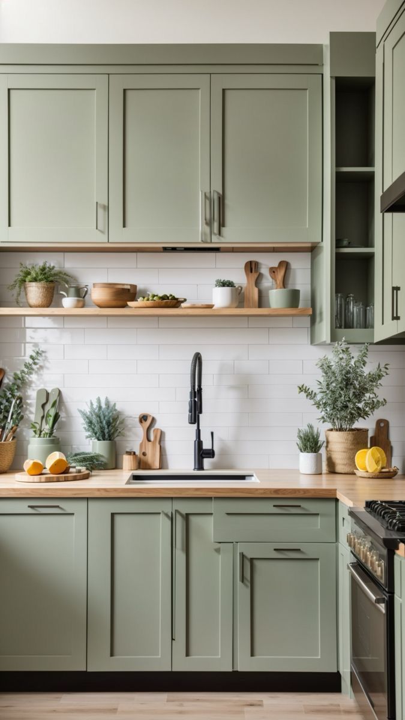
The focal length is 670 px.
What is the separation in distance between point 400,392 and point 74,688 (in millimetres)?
2157

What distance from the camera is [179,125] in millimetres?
3221

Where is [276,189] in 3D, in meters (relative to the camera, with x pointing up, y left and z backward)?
(0.83, -0.36, -3.23)

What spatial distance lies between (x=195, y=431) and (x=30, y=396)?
0.91m

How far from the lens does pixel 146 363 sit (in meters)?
3.58

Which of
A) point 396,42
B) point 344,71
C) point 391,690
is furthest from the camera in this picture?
point 344,71

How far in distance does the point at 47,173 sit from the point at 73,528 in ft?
5.52

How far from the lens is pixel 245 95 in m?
3.22

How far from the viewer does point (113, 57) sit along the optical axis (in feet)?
10.5

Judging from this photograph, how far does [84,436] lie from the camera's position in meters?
3.58

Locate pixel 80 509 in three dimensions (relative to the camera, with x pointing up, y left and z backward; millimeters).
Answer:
(-653, 534, -2908)

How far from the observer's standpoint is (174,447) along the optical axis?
3.56 metres

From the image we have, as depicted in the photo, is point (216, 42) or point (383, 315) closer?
point (383, 315)

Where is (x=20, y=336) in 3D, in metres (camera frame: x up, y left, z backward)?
(0.12, 0.98, -3.59)

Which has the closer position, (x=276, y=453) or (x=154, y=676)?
(x=154, y=676)

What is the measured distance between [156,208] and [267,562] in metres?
1.72

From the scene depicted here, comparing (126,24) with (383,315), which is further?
(126,24)

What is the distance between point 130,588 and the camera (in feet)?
9.55

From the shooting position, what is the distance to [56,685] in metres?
2.93

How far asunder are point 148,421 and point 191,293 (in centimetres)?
73

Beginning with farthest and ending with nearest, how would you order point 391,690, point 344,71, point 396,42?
point 344,71
point 396,42
point 391,690

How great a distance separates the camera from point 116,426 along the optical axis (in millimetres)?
3521

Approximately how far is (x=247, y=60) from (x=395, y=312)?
1.45 metres
